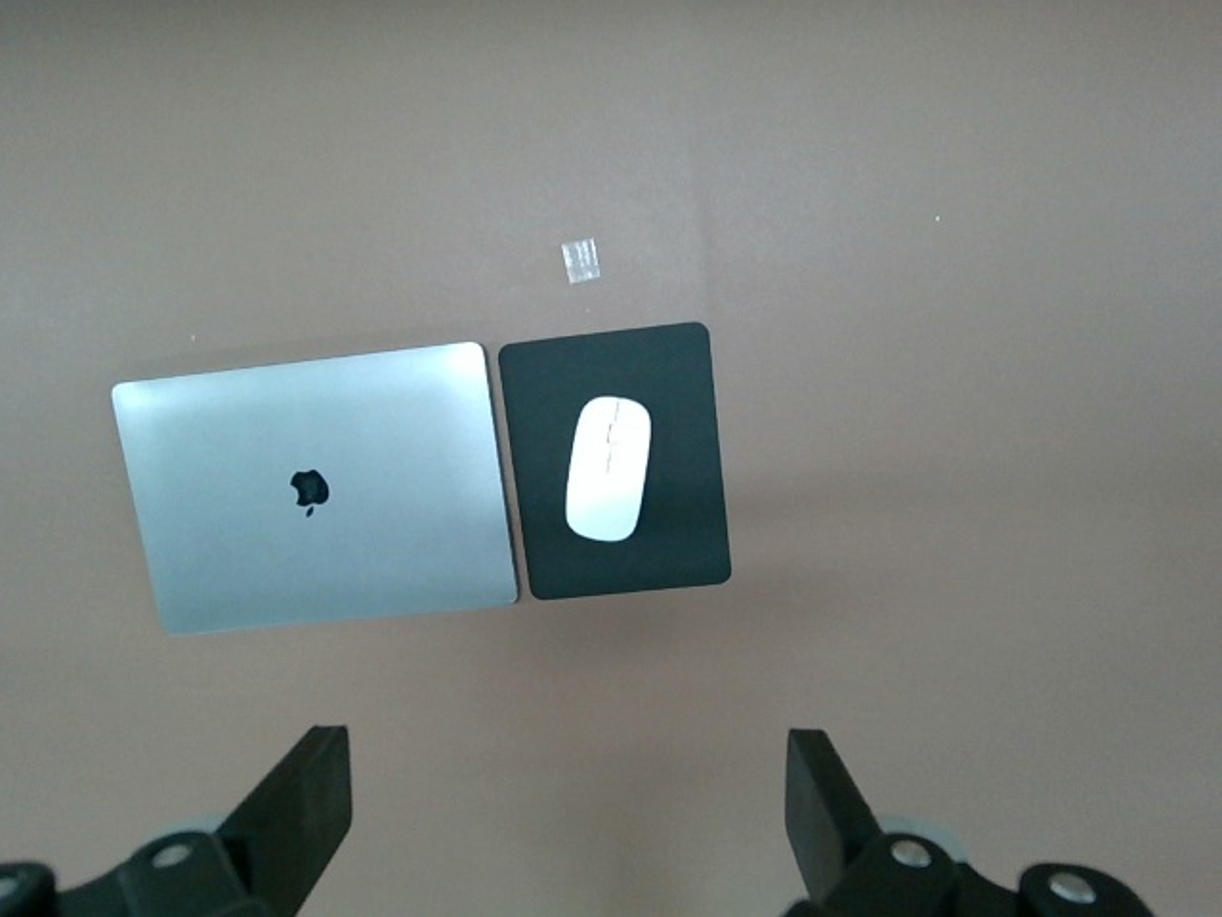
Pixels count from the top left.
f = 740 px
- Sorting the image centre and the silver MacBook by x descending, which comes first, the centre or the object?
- the centre
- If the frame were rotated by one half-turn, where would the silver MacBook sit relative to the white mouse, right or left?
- right
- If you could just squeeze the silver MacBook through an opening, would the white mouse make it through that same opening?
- yes
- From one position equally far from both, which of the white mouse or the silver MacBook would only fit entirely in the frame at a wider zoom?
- the silver MacBook
